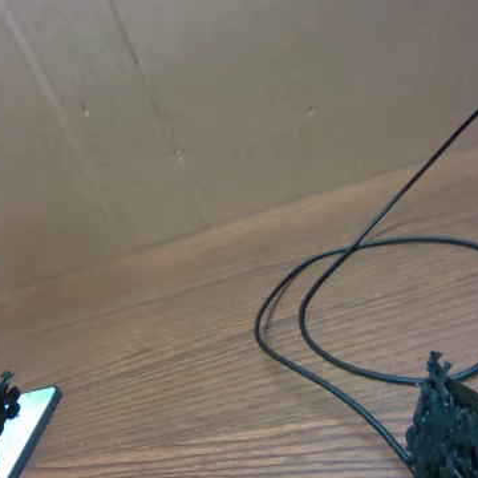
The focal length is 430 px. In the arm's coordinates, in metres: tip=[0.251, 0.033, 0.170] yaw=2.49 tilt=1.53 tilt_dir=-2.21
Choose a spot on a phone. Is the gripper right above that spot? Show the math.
Phone: at (17, 440)
Going straight down, the gripper lands: below the picture
Offset right in the picture ≈ -0.265 m
Offset up in the picture ≈ 0.192 m
Picture right, in the arm's axes = (cos(yaw), sin(yaw)) = (cos(2.49), sin(2.49)) = (-0.795, 0.606)
Picture up, in the arm's axes = (-sin(yaw), cos(yaw)) = (-0.606, -0.795)
Move = offset right × picture right + offset up × picture up = -0.265 × (-0.795, 0.606) + 0.192 × (-0.606, -0.795) = (0.094, -0.313) m
Goal = tip + move = (0.251, 0.033) + (0.094, -0.313) = (0.345, -0.280) m
Distance to move = √(0.094² + (-0.313)²) = 0.327 m
Lined up (within 0.02 m)? 0.327 ≥ 0.02, so no
